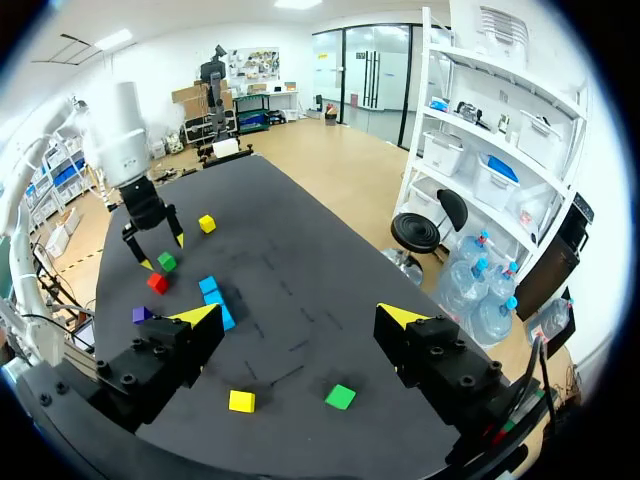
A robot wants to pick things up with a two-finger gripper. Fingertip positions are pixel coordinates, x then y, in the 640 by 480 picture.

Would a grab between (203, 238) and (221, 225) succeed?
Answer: No

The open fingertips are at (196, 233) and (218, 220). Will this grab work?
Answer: Yes

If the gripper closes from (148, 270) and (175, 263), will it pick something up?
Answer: No

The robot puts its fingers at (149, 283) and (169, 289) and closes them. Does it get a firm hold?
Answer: Yes

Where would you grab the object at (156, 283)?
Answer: [[150, 295], [168, 275]]

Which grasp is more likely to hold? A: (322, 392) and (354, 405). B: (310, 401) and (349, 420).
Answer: A

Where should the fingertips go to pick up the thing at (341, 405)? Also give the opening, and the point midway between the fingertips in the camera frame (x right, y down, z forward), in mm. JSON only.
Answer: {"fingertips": [[324, 389], [355, 405]], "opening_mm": 54, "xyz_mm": [48, 238, 234]}

